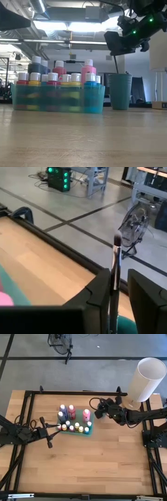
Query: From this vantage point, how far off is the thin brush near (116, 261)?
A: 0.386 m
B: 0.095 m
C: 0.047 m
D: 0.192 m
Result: B
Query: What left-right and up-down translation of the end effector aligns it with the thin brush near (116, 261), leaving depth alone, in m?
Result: left: 0.004 m; up: 0.015 m
